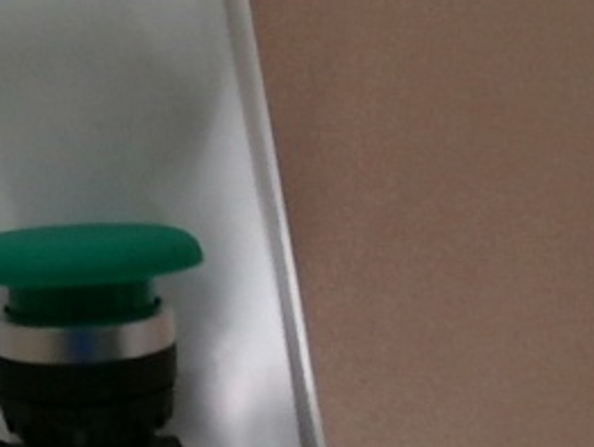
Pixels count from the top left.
Is the point at column 259, row 357 nearer to the camera than the point at column 323, row 364, or the other way round?
Answer:
The point at column 259, row 357 is closer.
For this image, determine the depth of the point at column 515, row 373. Give it in cm.
Answer:
Maybe 25.2 cm.
From the camera, how far is the point at column 518, row 271? Give it in cm.
Answer:
Roughly 25.2 cm from the viewpoint.
How far off is the point at column 227, row 171 from whoever took this picture? Give it in cm.
Answer:
I'd estimate 16.5 cm.
Please report the distance between the lens and the point at column 416, row 32. Give it in cm.
Answer:
About 24.5 cm from the camera.
Give the depth of the point at column 431, row 282 relative to the camera. Give it in cm.
Answer:
That's 24.7 cm.
